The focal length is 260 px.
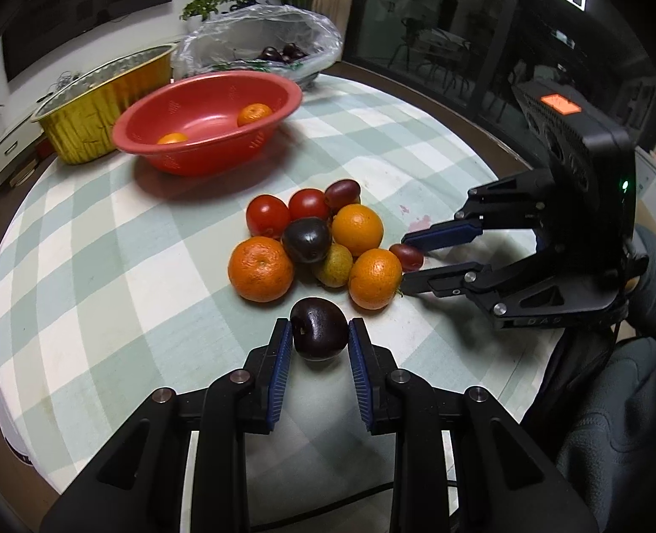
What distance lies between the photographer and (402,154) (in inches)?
10.88

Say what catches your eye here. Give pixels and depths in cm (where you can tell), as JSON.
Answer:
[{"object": "dark plum", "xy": [319, 334], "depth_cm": 11.2}, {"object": "clear plastic bag", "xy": [264, 36]}, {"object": "red bowl", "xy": [192, 158], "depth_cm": 17.2}, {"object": "gold foil tray", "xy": [87, 116]}, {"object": "round table", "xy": [115, 265], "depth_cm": 15.0}]

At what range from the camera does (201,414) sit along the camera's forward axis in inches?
2.53

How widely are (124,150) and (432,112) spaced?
80.47 inches

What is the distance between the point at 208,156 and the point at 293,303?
133 mm

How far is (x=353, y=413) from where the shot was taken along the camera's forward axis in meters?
0.129

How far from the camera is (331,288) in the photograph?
0.170m

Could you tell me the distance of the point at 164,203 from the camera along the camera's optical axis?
7.41 inches

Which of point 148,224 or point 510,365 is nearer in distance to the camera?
point 510,365

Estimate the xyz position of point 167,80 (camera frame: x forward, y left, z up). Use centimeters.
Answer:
(23.4, 21.4, 25.0)

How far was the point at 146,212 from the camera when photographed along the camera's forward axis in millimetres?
180

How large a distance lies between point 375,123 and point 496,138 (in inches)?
78.52

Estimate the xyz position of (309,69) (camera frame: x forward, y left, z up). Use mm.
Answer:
(273, 23, 262)

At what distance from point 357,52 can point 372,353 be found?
289.5 cm

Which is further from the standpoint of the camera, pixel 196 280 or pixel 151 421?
pixel 196 280

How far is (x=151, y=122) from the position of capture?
0.209 m

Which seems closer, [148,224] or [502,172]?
[148,224]

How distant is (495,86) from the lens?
1.379 metres
